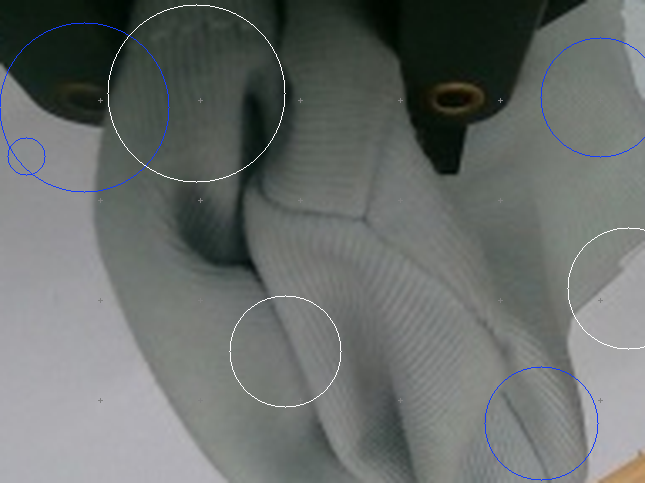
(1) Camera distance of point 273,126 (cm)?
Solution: 7.5 centimetres
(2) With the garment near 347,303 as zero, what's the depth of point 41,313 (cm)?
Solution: 26.9 centimetres
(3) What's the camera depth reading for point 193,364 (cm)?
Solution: 7.4 centimetres
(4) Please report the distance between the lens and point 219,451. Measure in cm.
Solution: 7.8 centimetres
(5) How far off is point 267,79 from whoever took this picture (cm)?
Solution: 7.5 centimetres
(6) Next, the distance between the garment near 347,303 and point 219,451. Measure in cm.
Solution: 2.1 centimetres
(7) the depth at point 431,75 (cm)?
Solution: 7.4 centimetres
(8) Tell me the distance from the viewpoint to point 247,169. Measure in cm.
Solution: 7.5 centimetres
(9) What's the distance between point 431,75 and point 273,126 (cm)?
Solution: 1.7 centimetres
